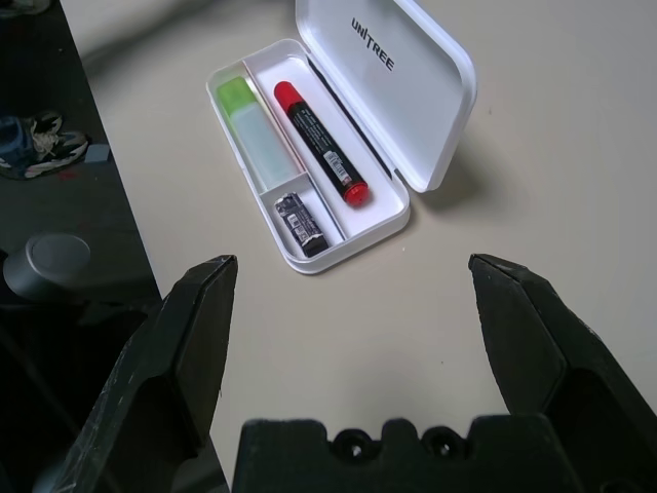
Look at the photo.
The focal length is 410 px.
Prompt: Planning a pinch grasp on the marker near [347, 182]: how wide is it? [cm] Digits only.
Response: 1.7

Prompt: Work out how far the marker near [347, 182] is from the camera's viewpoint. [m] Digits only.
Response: 0.260

